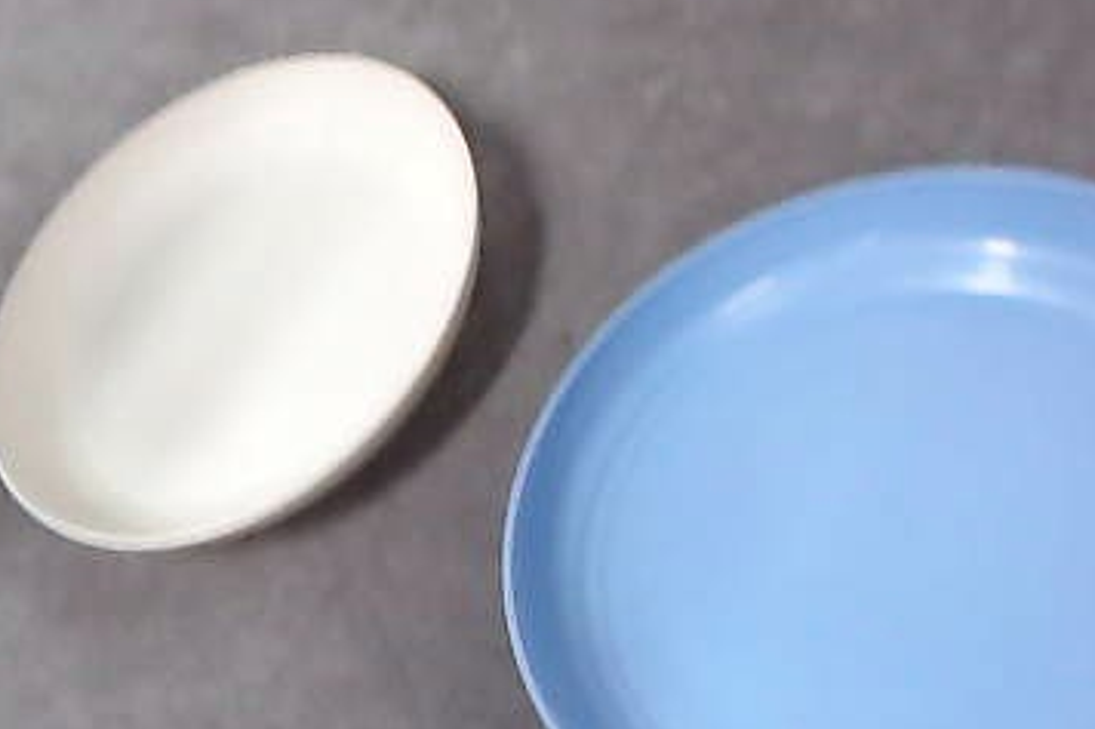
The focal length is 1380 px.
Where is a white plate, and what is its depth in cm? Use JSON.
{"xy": [232, 293], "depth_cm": 50.7}
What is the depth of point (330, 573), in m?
0.435
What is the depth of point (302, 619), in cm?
43.1
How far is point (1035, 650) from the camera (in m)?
0.329
